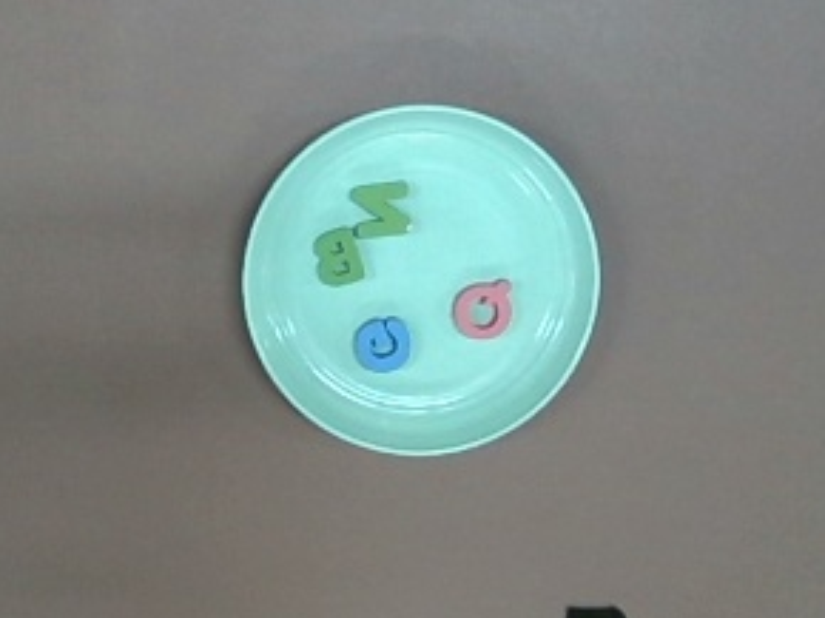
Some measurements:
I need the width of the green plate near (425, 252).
7.8 inches
